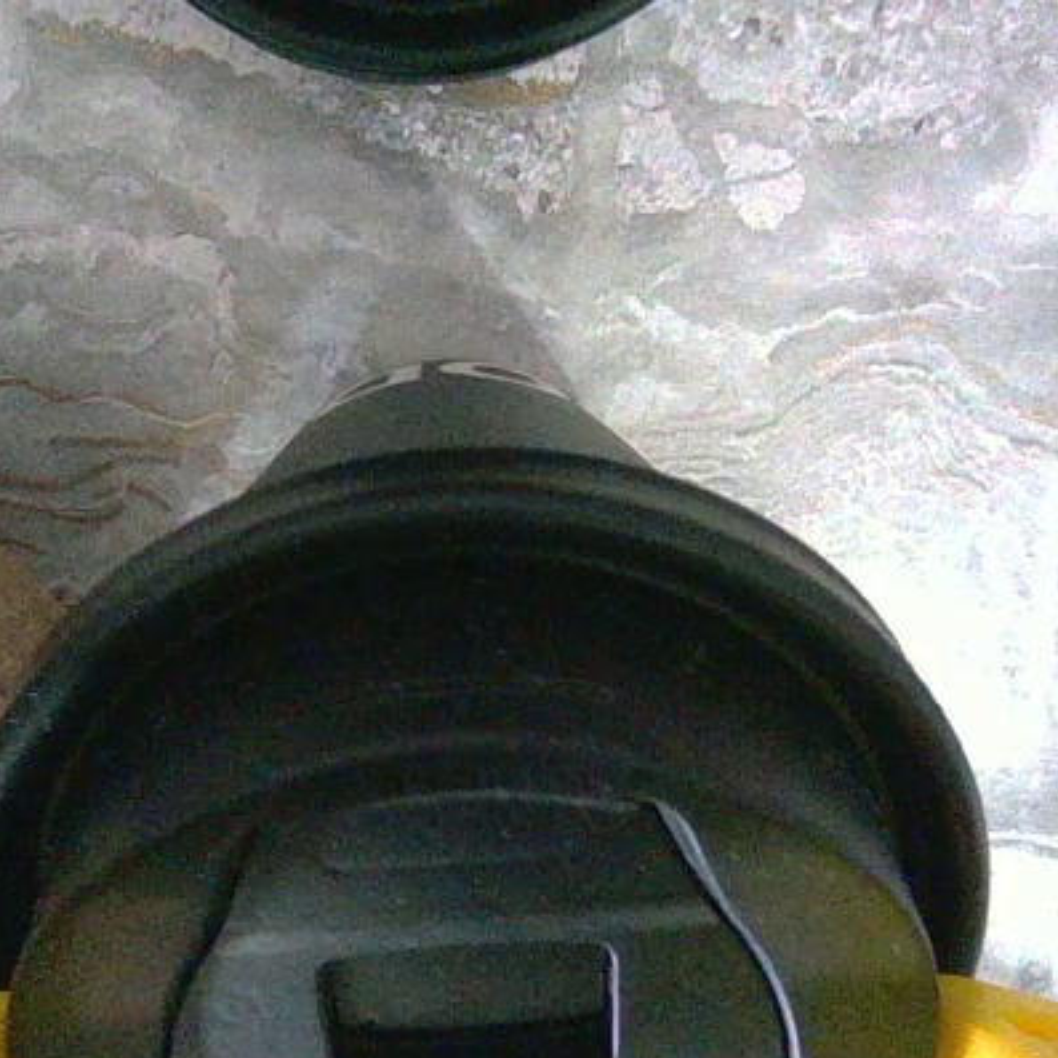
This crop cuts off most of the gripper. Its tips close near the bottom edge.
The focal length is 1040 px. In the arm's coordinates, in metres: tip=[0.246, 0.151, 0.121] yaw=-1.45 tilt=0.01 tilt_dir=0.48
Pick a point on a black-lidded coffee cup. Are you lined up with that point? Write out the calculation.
Black-lidded coffee cup: at (465, 883)
Where the gripper would land: (479, 1034)
Error right in the image ~ -0.001 m
Error up in the image ~ 0.026 m
Image right, in the arm's axes = (cos(yaw), sin(yaw)) = (cos(-1.45), sin(-1.45)) = (0.121, -0.993)
Image up, in the arm's axes = (-sin(yaw), cos(yaw)) = (0.993, 0.121)
Move = error right * image right + error up * image up = -0.001 * (0.121, -0.993) + 0.026 * (0.993, 0.121) = (0.026, 0.004) m
New position = tip + move = (0.246, 0.151) + (0.026, 0.004) = (0.272, 0.155) m
Distance to move = sqrt(0.026**2 + 0.004**2) = 0.026 m
Lined up (within 0.02 m)? 0.026 >= 0.02, so no
